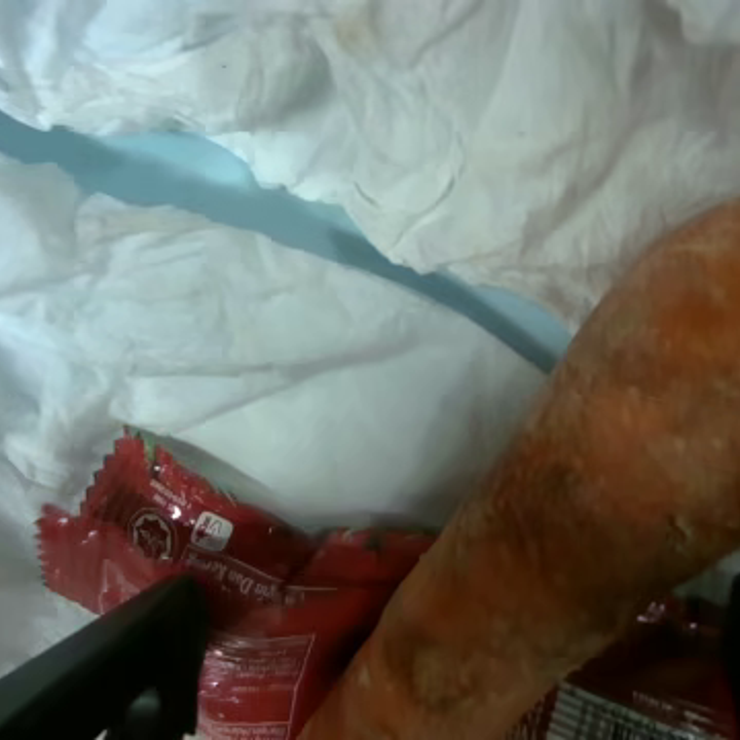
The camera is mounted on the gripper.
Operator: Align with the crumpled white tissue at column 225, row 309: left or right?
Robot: Left
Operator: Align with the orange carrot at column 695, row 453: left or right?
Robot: Right
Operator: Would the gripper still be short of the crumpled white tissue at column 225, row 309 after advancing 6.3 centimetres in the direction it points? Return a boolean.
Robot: False
